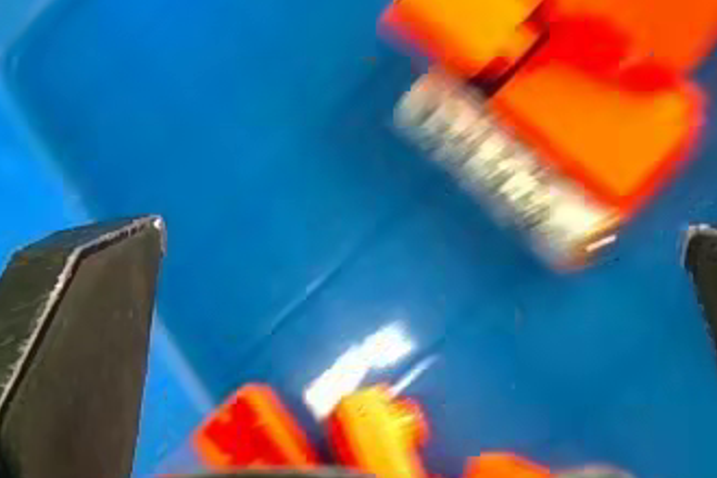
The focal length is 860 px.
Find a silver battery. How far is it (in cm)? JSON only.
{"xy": [446, 120], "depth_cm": 17.1}
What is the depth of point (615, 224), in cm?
16.1
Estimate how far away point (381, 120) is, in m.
0.193
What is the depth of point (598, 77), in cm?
15.7
